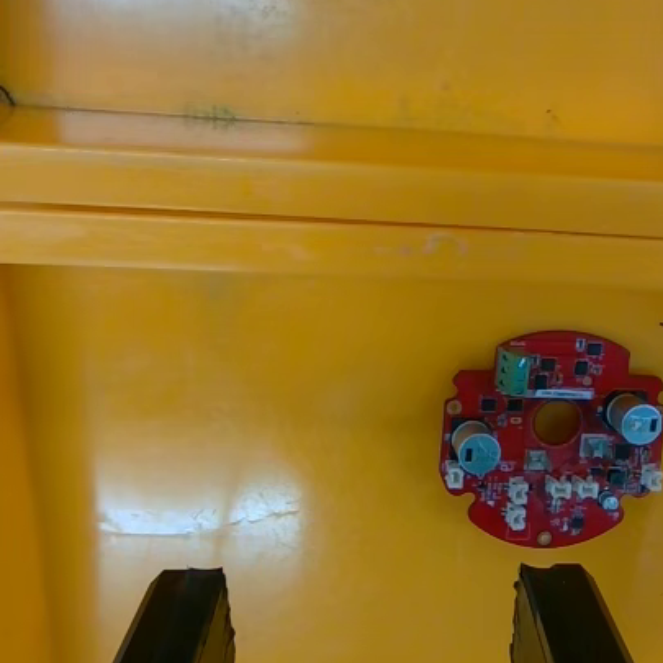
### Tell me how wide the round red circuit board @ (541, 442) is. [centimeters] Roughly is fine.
9

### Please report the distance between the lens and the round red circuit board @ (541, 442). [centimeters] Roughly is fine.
26

